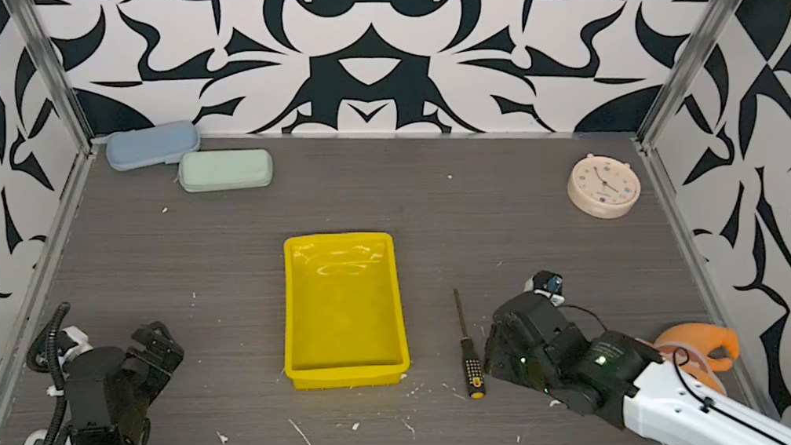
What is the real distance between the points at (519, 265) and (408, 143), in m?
0.36
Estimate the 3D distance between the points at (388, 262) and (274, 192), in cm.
30.3
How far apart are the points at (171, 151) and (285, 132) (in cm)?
24.5
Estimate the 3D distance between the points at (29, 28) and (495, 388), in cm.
98.5
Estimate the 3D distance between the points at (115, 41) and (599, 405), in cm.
98.2
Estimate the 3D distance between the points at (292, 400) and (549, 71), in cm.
77.7
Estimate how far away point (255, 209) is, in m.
1.13
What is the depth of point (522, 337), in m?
0.65
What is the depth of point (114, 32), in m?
1.08
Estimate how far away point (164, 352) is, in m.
0.74
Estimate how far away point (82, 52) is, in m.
1.12
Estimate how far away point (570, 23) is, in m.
1.08
